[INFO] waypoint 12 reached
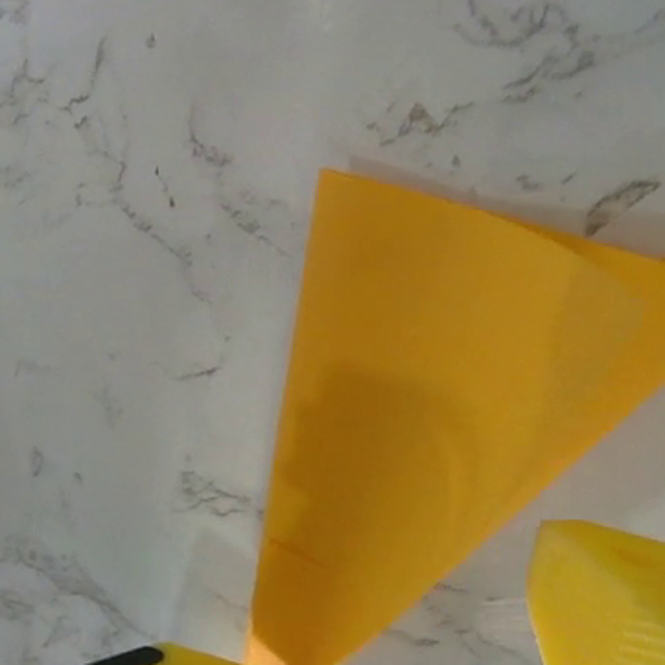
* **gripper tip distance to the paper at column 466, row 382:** 3.1 inches.
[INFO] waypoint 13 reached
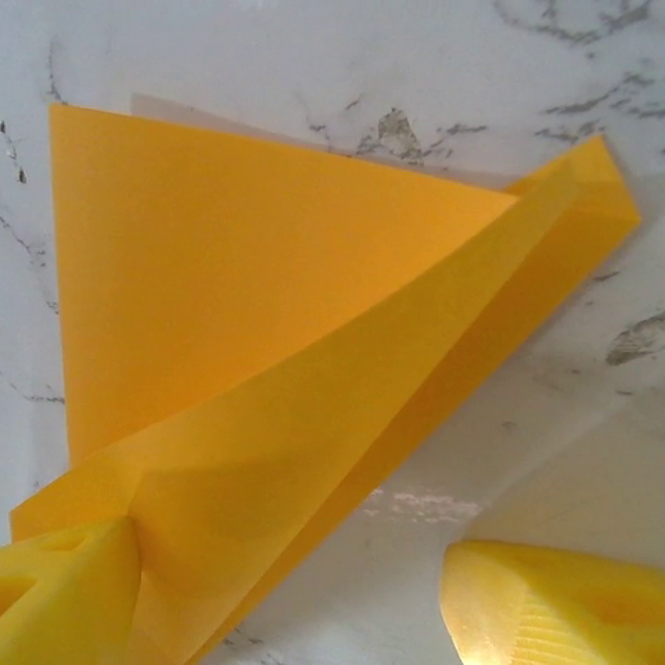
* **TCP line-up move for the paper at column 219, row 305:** 0.6 inches left and 1.5 inches up.
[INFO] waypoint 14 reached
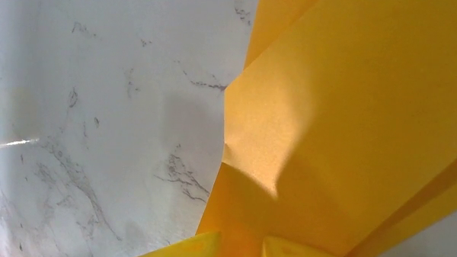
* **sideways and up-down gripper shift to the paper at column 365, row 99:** 1.0 inches right and 2.0 inches up.
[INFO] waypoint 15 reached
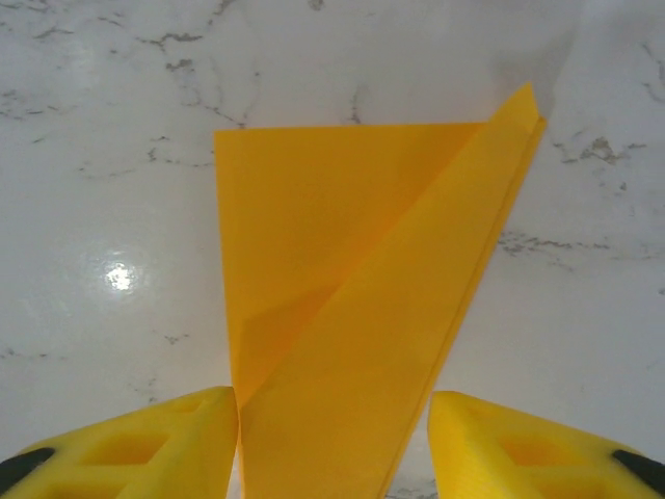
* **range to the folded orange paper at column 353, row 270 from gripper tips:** 1.5 inches.
